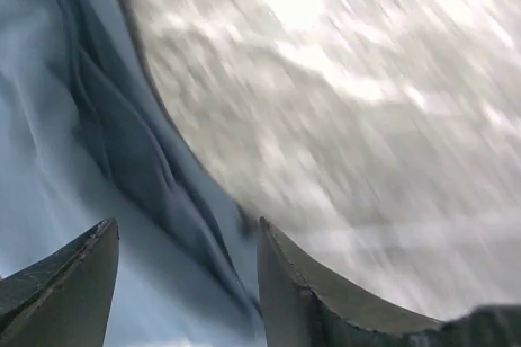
Input: How far away from the fingertips is the soft slate blue-grey t-shirt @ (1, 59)? Report lengths in metres.
Output: Around 0.105 m
